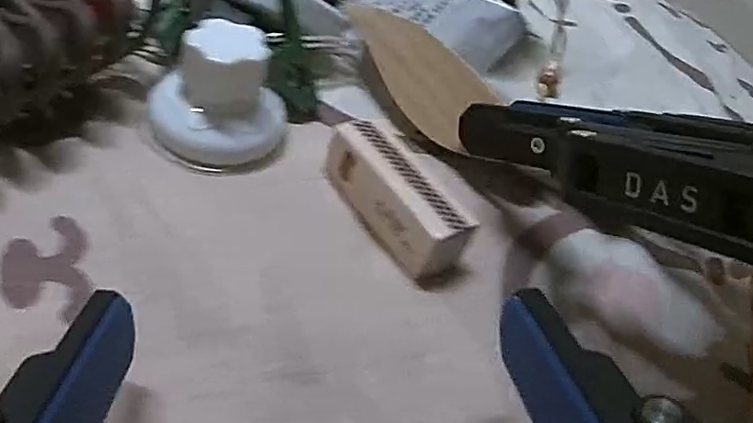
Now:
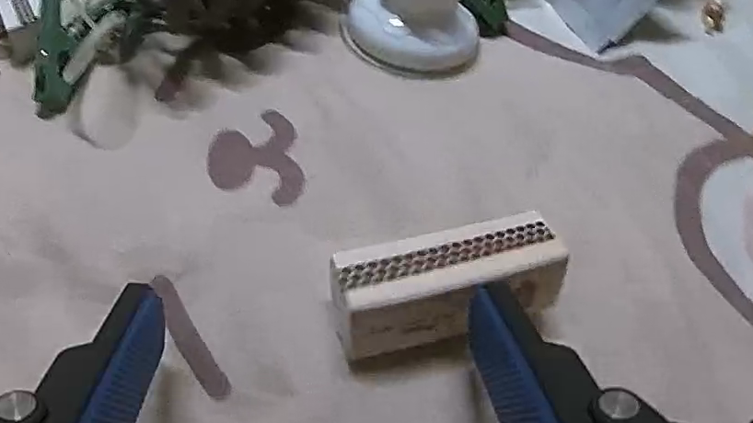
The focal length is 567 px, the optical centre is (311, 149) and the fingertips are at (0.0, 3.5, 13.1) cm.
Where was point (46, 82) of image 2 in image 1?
out of view
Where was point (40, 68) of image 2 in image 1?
out of view
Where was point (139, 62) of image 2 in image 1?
out of view
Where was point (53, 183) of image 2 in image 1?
out of view
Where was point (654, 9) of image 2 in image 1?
[483, 80]
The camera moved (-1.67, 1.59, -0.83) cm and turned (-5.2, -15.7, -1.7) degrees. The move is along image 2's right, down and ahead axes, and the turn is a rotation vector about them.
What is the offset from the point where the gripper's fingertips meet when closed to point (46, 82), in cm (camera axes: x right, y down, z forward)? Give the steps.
In image 1: out of view, so can't triangulate
Depth: about 18.2 cm
Right of the camera: about -9.3 cm
Down from the camera: about -2.4 cm
From the fingertips = (right, down, depth) - fingertips = (-9.3, -2.4, 18.2) - (0.0, 3.5, 13.1) = (-9.3, -5.9, 5.1) cm
Between the fingers? no
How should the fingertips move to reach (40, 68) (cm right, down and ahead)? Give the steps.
In image 1: out of view, so can't triangulate
Depth: about 18.6 cm
Right of the camera: about -9.8 cm
Down from the camera: about -2.9 cm
From the fingertips = (right, down, depth) - fingertips = (-9.8, -2.9, 18.6) - (0.0, 3.5, 13.1) = (-9.8, -6.4, 5.5) cm
Between the fingers? no
